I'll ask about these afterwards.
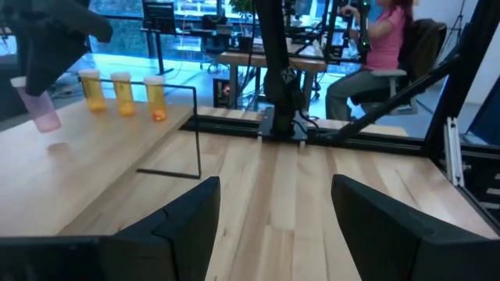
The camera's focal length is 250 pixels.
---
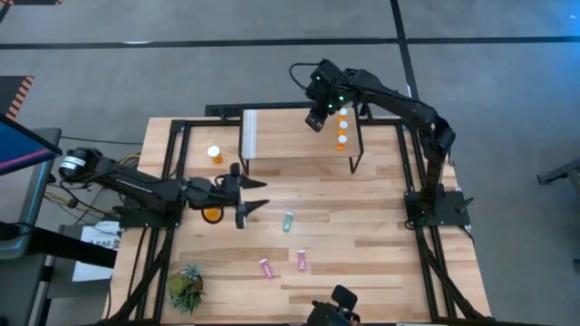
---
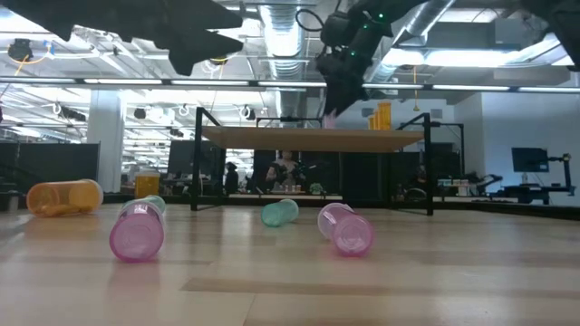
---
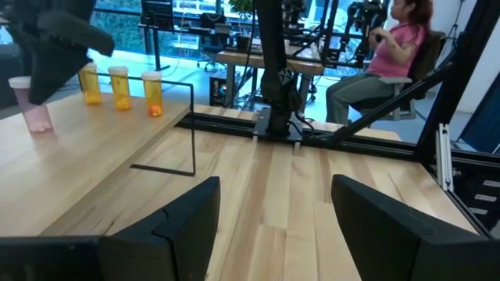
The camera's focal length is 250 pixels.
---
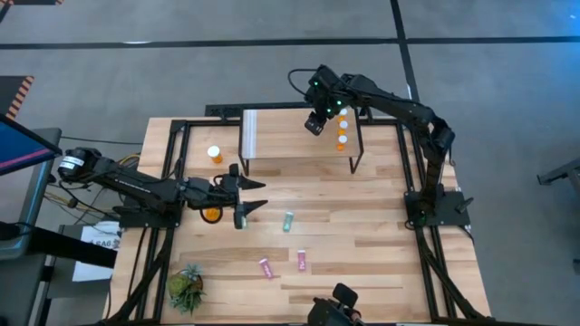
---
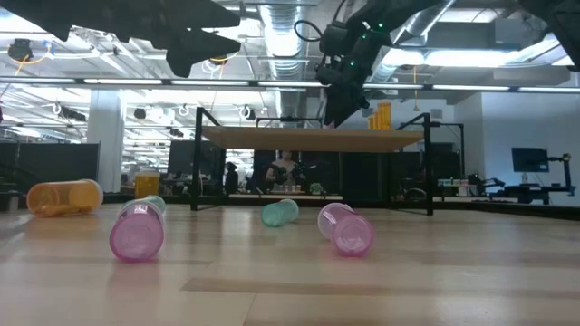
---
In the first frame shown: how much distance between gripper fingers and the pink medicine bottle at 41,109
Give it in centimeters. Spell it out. Thirty-one centimetres
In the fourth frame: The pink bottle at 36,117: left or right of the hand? Left
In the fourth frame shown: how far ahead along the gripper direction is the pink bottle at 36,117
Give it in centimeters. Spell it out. Nineteen centimetres
